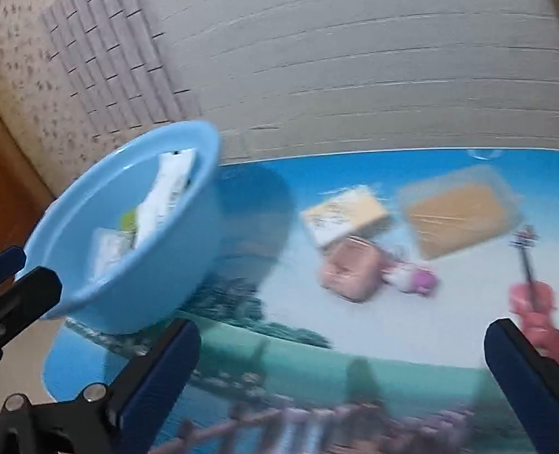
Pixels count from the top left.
What's the z-distance of point <178, 152> from the camera?
=> about 345 millimeters
How far away from the viewer does point <374, 339> sit?
=> about 209 millimeters
I'm trying to figure out if the small table @ <397, 394> or the tan flat pack @ <456, 219> is closer to the camera. Which?
=> the small table
how far away is the yellow-white box @ <343, 214> from the camera in this shot
=> about 272 millimeters
Say how far the small table @ <397, 394> is from the tan flat pack @ <456, 219>.
=> about 147 millimeters
